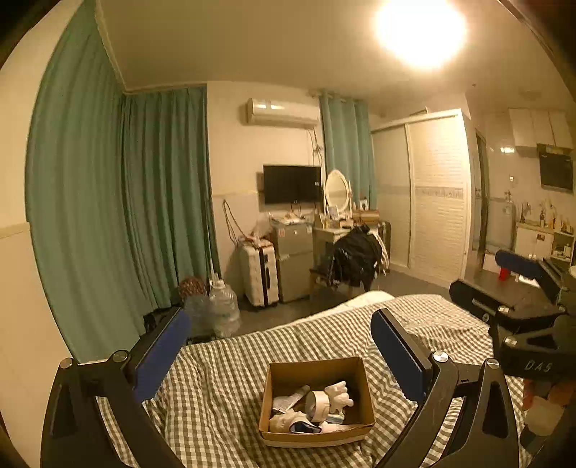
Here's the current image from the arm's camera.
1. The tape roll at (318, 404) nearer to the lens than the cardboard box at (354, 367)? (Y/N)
Y.
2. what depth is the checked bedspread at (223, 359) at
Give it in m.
~0.565 m.
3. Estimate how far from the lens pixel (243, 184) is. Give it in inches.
~90.2 in.
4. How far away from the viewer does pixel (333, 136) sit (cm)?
~259.3 cm.
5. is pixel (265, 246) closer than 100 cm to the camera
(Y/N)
N.
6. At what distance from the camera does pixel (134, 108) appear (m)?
~1.624 m.
